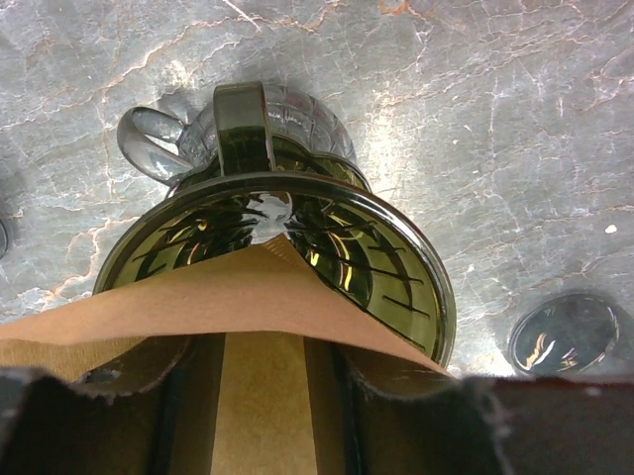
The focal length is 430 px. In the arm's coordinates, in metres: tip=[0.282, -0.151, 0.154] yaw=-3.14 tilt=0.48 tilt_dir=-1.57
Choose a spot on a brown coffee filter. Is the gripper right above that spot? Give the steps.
Brown coffee filter: pixel (239, 291)
Going straight down, the gripper lands at: (264, 291)
Gap right in the picture ~ -0.006 m
Gap up in the picture ~ 0.019 m
Picture right, in the arm's axes = (cos(yaw), sin(yaw)) = (cos(-3.14), sin(-3.14)) = (-1.000, -0.002)
Picture up, in the arm's axes = (-sin(yaw), cos(yaw)) = (0.002, -1.000)
Move = gap right * picture right + gap up * picture up = -0.006 * (-1.000, -0.002) + 0.019 * (0.002, -1.000) = (0.006, -0.019) m
Target = tip + move = (0.282, -0.151) + (0.006, -0.019) = (0.288, -0.170) m
Length of the move = sqrt(0.006**2 + (-0.019)**2) = 0.01992 m
Lined up (within 0.02 m)? 0.01992 < 0.02, so yes
